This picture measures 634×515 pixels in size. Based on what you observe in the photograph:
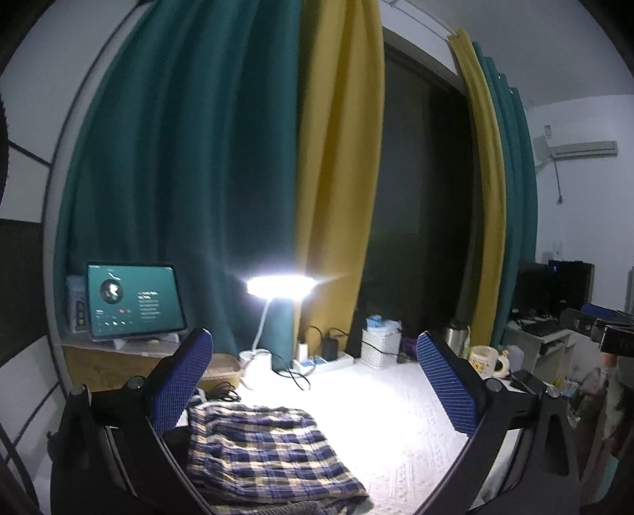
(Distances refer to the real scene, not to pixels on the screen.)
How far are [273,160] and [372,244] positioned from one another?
47.2 centimetres

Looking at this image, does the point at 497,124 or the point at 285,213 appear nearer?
the point at 285,213

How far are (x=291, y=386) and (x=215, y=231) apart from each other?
1.443 ft

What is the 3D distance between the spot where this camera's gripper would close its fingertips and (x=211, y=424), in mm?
313

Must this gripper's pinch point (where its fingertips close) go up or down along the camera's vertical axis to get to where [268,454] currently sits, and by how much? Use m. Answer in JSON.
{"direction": "down", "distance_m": 0.271}

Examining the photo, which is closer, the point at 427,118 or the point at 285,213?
the point at 285,213

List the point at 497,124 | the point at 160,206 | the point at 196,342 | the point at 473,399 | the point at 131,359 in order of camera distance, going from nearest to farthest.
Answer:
the point at 473,399
the point at 196,342
the point at 131,359
the point at 160,206
the point at 497,124

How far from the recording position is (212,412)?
309 millimetres

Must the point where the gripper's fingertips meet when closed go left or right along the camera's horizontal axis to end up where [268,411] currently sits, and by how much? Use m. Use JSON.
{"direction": "left", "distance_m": 0.088}

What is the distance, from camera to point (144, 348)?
1.228 feet

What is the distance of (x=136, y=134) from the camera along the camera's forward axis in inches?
16.99

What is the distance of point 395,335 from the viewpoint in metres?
0.712

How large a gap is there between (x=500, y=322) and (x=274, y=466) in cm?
115.0

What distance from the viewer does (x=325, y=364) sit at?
68.4 centimetres

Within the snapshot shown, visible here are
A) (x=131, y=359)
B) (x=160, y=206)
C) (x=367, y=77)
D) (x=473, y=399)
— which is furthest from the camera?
(x=367, y=77)

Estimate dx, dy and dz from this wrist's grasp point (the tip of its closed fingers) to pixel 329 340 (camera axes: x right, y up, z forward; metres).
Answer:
(0.037, -0.201, 0.582)

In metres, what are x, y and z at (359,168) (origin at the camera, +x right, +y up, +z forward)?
(0.124, 0.270, 0.654)

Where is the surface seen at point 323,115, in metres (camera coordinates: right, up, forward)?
(0.019, 0.383, 0.555)

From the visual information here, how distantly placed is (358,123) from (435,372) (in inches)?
28.07

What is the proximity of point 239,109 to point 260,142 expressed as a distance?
128mm

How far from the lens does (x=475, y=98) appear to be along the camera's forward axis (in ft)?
2.727

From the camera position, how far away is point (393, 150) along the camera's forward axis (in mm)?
865

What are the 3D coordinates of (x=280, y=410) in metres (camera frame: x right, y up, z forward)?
(-0.068, -0.281, 0.398)

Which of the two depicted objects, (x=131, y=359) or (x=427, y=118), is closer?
(x=131, y=359)

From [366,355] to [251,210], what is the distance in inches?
22.02

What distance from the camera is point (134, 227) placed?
480 millimetres

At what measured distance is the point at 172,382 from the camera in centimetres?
7.0
